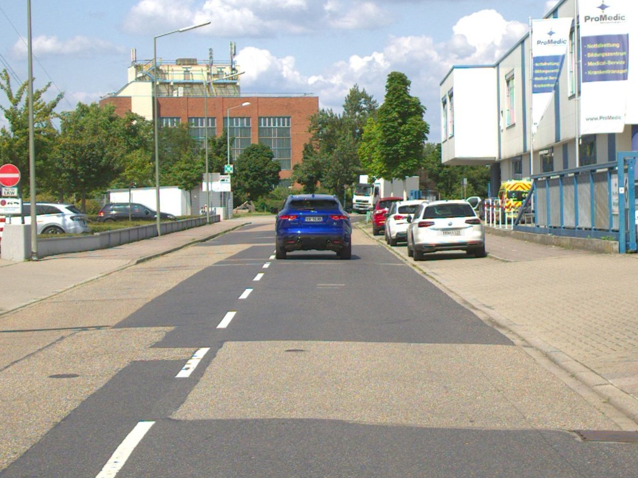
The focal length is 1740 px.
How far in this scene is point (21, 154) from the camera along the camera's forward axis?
2032 inches

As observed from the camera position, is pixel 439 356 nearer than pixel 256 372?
No

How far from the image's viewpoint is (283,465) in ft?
34.2

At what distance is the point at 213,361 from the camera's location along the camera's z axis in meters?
17.4

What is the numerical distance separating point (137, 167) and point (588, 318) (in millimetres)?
44871

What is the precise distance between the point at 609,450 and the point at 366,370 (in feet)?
16.4

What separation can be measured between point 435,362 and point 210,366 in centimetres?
231

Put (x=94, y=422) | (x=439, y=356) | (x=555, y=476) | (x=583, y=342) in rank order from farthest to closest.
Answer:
(x=583, y=342) → (x=439, y=356) → (x=94, y=422) → (x=555, y=476)

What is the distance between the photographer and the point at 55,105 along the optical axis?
5307 cm

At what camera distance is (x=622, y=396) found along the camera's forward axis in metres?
14.5

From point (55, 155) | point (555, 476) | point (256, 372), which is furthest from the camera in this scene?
point (55, 155)

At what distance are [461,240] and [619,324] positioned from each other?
22.4m

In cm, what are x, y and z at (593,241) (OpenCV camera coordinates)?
(666, 5, 4216)

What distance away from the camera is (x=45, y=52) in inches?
1761

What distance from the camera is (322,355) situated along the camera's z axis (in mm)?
17971

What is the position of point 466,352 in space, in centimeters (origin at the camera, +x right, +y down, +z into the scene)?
(157, 120, 1844)

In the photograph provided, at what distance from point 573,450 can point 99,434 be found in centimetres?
321

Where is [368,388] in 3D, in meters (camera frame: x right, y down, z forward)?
(0.42, 1.27, 14.83)

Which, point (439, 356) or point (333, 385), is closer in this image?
point (333, 385)

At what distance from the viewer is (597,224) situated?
43.7 meters

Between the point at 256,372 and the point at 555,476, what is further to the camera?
the point at 256,372

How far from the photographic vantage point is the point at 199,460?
10.7 meters

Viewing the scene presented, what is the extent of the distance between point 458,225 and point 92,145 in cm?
2431
